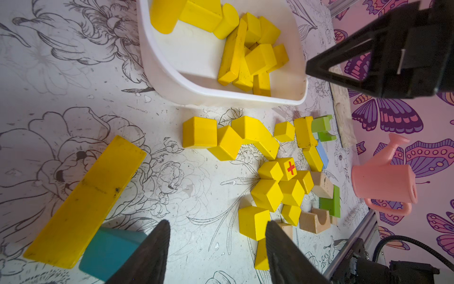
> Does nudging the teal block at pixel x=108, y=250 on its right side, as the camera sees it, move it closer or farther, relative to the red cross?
farther
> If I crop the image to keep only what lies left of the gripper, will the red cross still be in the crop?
no
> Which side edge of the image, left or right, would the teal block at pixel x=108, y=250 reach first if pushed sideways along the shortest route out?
left
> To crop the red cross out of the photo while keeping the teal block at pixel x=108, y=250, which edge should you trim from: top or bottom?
top
